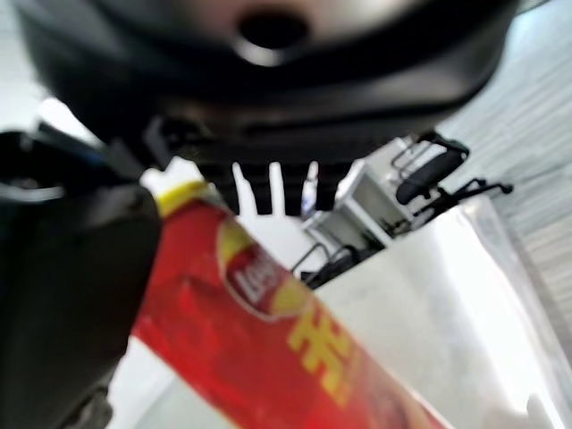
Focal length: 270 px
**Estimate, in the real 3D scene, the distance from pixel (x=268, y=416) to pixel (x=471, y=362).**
22.1 centimeters

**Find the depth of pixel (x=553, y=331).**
18.9 centimeters

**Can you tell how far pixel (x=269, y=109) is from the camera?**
5.3 centimeters

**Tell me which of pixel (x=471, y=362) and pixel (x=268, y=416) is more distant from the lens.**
pixel (x=471, y=362)

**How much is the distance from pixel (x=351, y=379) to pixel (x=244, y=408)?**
3.5 centimeters

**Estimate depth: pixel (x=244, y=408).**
8.1 centimeters

